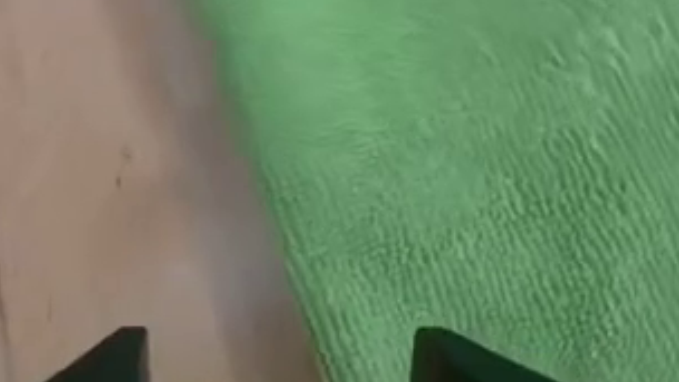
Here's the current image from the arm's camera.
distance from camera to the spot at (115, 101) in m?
Approximately 0.152 meters.
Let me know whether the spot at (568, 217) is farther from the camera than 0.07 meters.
Yes.
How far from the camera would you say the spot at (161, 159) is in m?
Approximately 0.151 meters.
